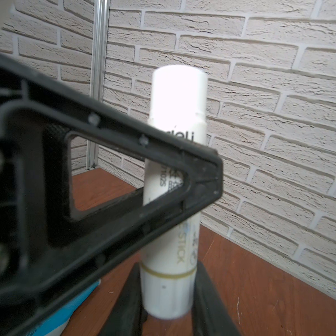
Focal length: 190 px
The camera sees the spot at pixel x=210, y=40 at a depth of 0.500 m.
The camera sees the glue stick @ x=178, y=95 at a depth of 0.070 m.
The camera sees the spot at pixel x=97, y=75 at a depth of 0.694 m.
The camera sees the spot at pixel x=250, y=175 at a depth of 0.530 m.
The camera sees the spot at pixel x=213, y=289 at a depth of 0.074 m.
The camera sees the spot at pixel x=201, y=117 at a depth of 0.073 m.
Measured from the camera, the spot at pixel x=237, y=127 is 0.519 m away.
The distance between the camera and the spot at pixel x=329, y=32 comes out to 0.385 m.
